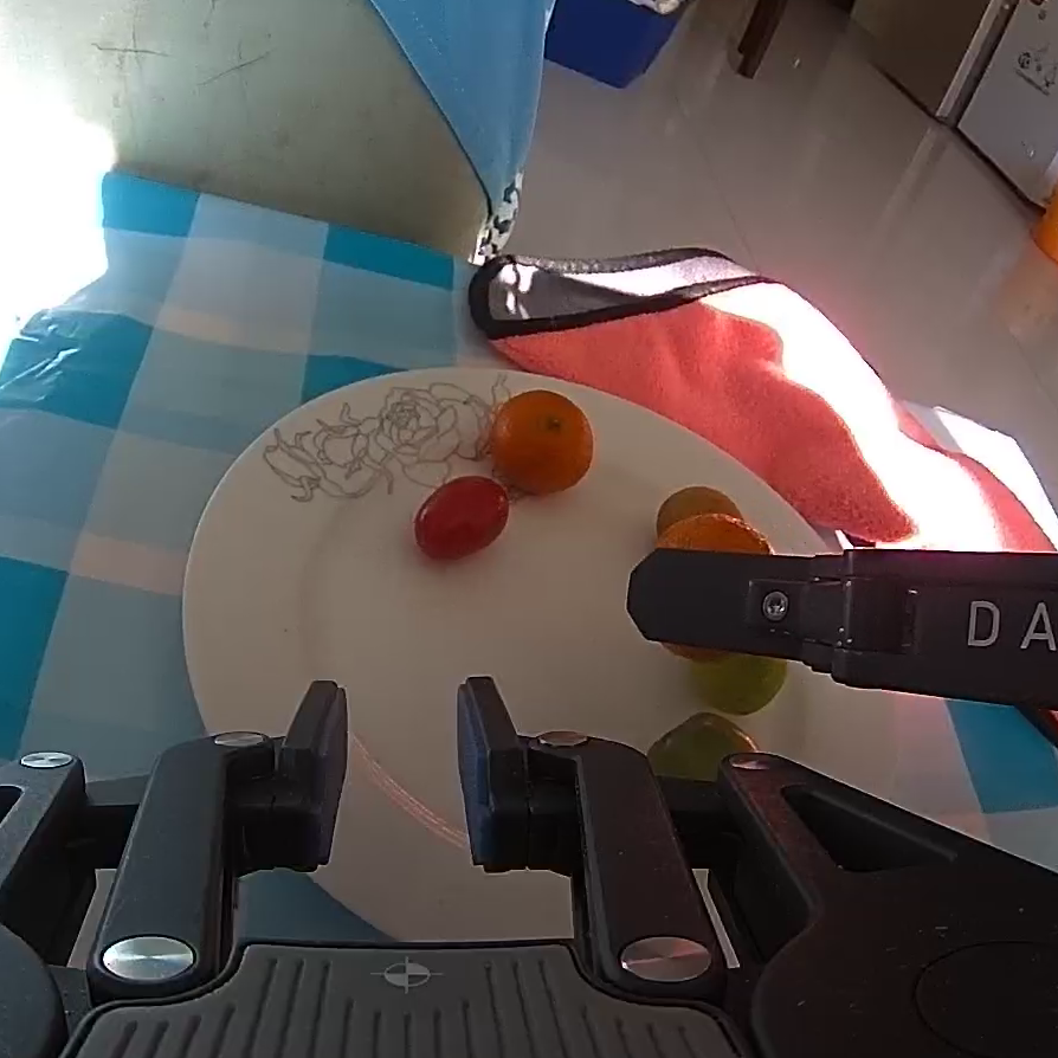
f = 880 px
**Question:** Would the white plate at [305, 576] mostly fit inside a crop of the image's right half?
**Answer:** No.

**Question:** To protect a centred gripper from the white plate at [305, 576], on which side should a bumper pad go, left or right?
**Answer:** Left.

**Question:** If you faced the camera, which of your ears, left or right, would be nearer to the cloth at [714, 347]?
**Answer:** Left.

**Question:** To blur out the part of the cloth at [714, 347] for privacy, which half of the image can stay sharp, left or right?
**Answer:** Left.

